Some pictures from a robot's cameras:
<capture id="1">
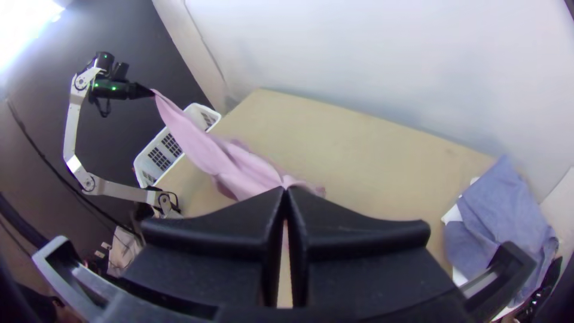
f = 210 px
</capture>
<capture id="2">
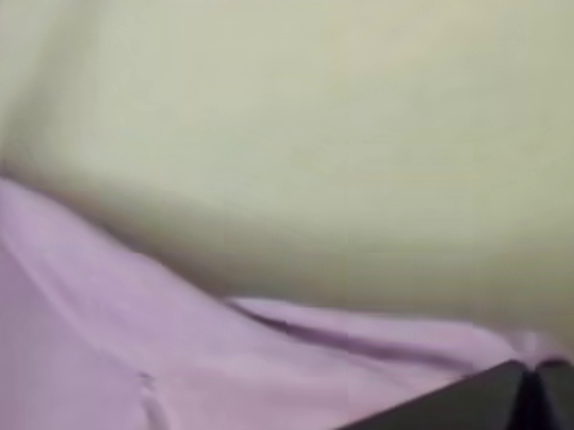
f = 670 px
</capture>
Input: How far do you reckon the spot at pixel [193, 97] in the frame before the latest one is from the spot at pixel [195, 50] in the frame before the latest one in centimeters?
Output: 57 centimeters.
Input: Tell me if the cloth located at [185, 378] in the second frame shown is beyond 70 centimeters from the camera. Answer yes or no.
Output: No.
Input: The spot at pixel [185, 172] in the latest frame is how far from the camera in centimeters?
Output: 38 centimeters.
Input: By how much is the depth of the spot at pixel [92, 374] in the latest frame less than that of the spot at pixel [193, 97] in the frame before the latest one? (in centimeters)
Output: 132 centimeters.
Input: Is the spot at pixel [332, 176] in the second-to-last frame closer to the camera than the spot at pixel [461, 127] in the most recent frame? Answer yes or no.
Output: No.
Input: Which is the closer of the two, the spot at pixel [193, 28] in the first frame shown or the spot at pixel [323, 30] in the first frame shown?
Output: The spot at pixel [323, 30] in the first frame shown.
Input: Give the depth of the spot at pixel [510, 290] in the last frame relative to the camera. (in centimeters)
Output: 23 centimeters.
